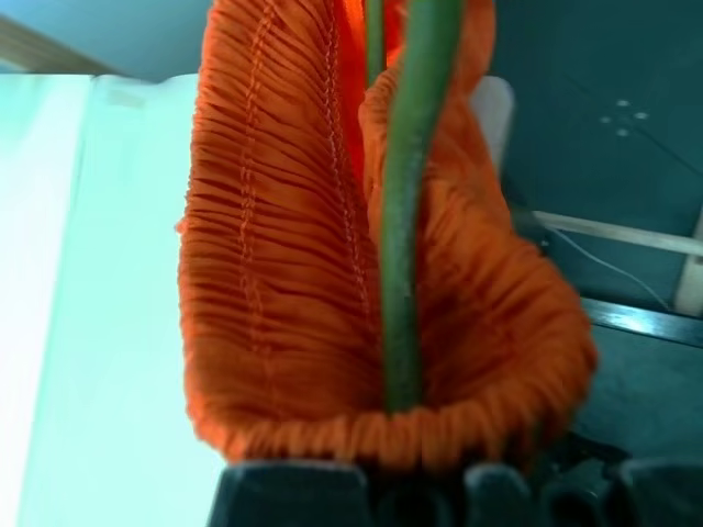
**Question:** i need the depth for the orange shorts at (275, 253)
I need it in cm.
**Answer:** 13.6 centimetres

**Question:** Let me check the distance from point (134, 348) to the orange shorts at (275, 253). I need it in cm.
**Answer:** 36.0 centimetres

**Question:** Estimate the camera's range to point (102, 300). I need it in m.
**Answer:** 0.462 metres

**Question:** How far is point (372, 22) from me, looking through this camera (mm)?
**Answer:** 177 millimetres

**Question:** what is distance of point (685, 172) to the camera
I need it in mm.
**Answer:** 930 millimetres

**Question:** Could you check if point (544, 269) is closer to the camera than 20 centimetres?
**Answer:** yes

